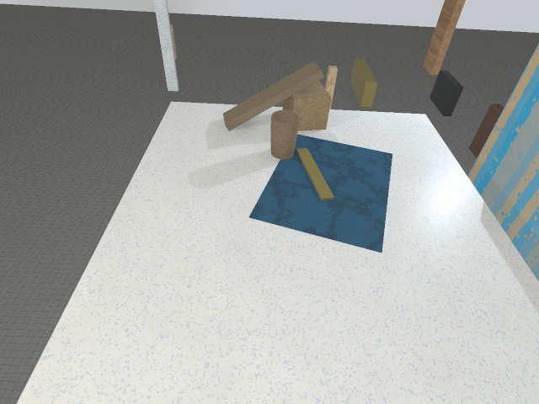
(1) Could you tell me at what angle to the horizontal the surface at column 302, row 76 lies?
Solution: 29°
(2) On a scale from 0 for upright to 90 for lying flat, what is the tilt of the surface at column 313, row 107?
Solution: 0°
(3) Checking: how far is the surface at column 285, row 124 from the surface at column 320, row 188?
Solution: 136 mm
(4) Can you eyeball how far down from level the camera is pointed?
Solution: 42°
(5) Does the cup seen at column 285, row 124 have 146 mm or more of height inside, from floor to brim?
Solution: No
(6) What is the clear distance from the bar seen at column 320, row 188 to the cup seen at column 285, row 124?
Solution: 8 mm
